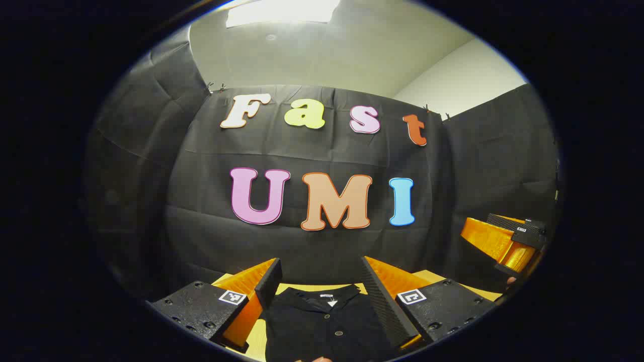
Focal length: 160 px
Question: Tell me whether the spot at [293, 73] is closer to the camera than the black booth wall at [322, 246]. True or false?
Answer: False

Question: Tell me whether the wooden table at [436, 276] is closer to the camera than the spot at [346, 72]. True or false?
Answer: True

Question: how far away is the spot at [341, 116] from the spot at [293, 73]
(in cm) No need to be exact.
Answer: 166 cm

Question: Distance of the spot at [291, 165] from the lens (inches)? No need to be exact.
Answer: 29 in

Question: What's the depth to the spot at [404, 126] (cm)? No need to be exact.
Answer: 85 cm

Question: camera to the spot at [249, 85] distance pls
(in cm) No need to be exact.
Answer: 90 cm

